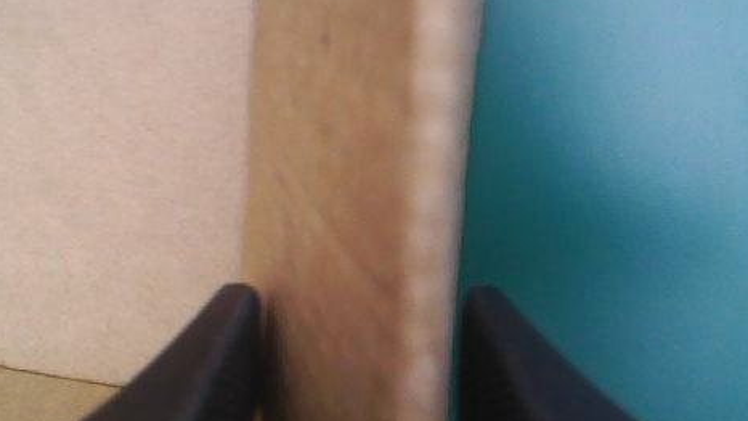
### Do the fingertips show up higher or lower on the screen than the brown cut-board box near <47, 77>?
The fingertips are lower in the image.

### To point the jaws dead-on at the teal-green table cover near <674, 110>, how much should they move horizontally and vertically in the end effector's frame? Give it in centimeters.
The alignment correction needed for the teal-green table cover near <674, 110> in gripper coordinates is 6.5 centimeters to the right and 2.0 centimeters up.

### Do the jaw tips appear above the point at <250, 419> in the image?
Yes.

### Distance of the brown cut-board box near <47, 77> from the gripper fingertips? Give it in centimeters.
Something like 11.0 centimeters.

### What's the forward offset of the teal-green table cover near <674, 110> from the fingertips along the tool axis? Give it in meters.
Roughly 0.052 meters.

